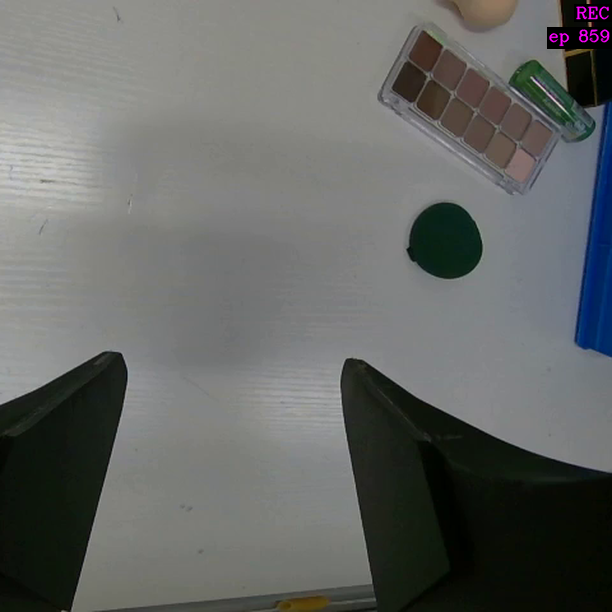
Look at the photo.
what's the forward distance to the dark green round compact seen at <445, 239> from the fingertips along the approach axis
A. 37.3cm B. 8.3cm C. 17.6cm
C
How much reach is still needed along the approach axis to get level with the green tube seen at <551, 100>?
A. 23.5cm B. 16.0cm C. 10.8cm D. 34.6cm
A
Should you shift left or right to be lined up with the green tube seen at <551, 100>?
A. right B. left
A
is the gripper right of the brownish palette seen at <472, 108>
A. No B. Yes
A
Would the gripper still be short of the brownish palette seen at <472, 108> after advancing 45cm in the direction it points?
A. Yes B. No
B
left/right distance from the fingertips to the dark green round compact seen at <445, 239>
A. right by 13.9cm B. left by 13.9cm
A
